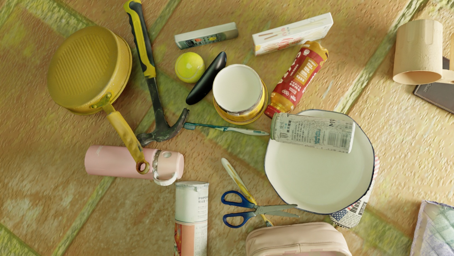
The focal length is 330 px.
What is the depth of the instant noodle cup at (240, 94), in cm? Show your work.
Edge pixels: (240, 63), (240, 124)
Actual span across the view ~ 12.2 cm
Apparent span = 124 - 63 = 61 px
Depth = focal length * actual span / apparent span = 330 * 12.2 / 61 = 66.0 cm
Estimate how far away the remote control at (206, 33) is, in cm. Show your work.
Edge pixels: (175, 42), (237, 29)
Actual span across the view ~ 13.6 cm
Apparent span = sqrt((237 - 175)**2 + (42 - 29)**2) = 63 px
Depth = focal length * actual span / apparent span = 330 * 13.6 / 63 = 71.2 cm
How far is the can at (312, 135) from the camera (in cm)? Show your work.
Edge pixels: (270, 125), (353, 138)
Actual span across the view ~ 15.7 cm
Apparent span = sqrt((353 - 270)**2 + (138 - 125)**2) = 84 px
Depth = focal length * actual span / apparent span = 330 * 15.7 / 84 = 61.7 cm
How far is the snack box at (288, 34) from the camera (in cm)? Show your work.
Edge pixels: (253, 45), (333, 23)
Actual span across the view ~ 16.9 cm
Apparent span = sqrt((333 - 253)**2 + (45 - 23)**2) = 83 px
Depth = focal length * actual span / apparent span = 330 * 16.9 / 83 = 67.2 cm
